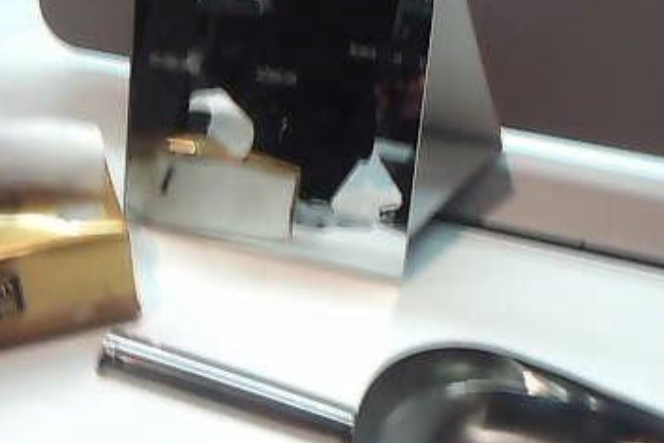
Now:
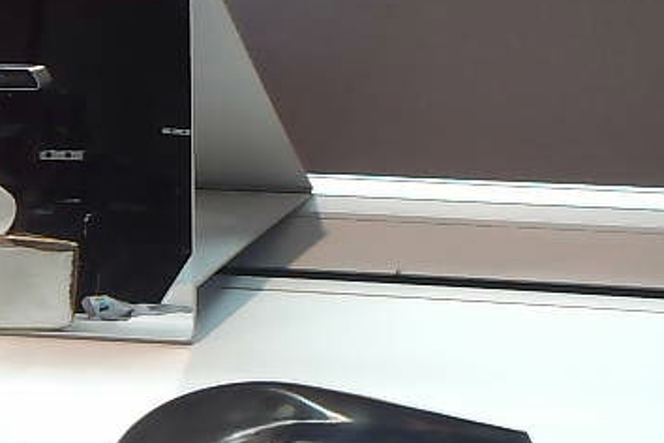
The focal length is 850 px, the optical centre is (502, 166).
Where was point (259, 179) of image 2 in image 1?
[458, 129]
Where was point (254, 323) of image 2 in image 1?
[452, 272]
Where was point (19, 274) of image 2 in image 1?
[253, 193]
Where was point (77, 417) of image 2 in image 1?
[306, 337]
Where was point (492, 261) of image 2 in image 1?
out of view
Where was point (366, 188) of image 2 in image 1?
[555, 151]
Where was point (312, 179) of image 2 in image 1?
[505, 135]
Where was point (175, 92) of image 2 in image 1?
[413, 57]
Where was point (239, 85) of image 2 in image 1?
[458, 46]
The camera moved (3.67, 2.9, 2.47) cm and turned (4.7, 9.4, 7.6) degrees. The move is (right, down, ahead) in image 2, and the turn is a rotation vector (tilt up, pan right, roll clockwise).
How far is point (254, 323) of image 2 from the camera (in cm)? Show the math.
Same point in image 1: (452, 272)
Lens distortion: small
With the camera's turn undone = (452, 272) rotated by (-4.7, -9.4, -7.6) degrees = (328, 362)
Disparity in x = 328 − 254 = 74 px
Pixels from centre = 328 − 502 = -174 px
Depth = (focal length × move right − pixels from centre × move ahead) ÷ disparity = (850 × 3.67 − (-174) × 2.47) ÷ 74 = (3119.5 − (-429.78)) ÷ 74 = 3549.28 ÷ 74 = 48.0 cm
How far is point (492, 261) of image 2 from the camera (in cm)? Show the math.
Same point in image 1: out of view, so can't triangulate
Estimated depth ≈ 56.5 cm
